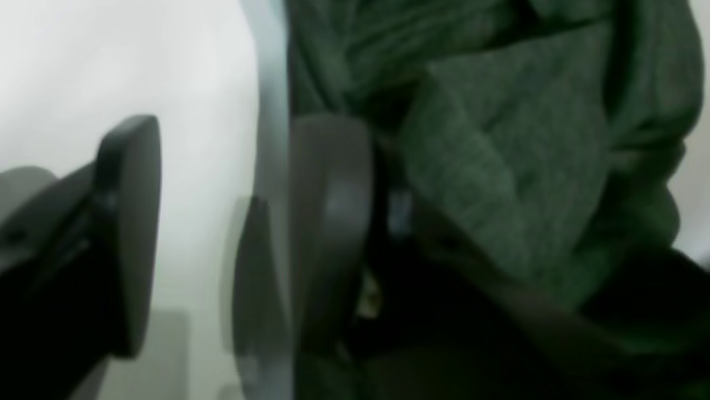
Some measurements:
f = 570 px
what is distance between the T-shirt seen at (x=506, y=120) and the spot at (x=233, y=315)
[cm] Roughly is fine. Just the number.
9

Kindly provide the distance between the spot at (x=64, y=235) and the spot at (x=598, y=68). [cm] Roughly is fine. Just the number.
16

Depth of the spot at (x=598, y=68) from the viewer (cm)? Roughly is fine. Just the number.
18

Could you estimate how far the T-shirt seen at (x=506, y=120) is from the camera (cm)? Roughly is fine. Just the number.
16

